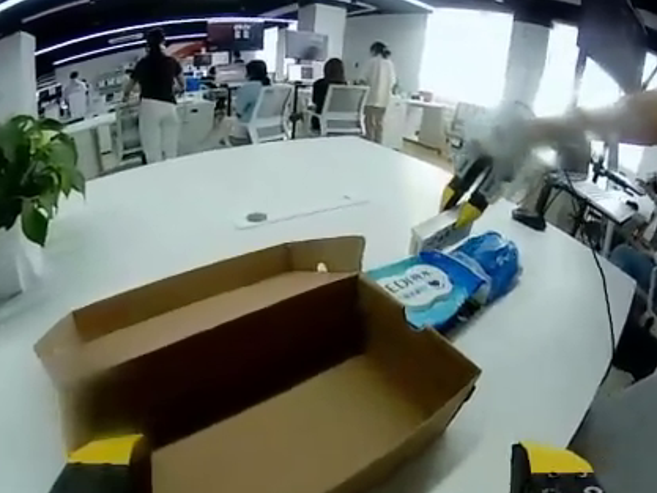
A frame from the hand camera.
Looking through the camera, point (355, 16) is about 210.4 inches away.
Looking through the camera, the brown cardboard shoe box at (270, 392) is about 11.5 inches away.
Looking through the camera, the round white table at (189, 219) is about 23.8 inches away.
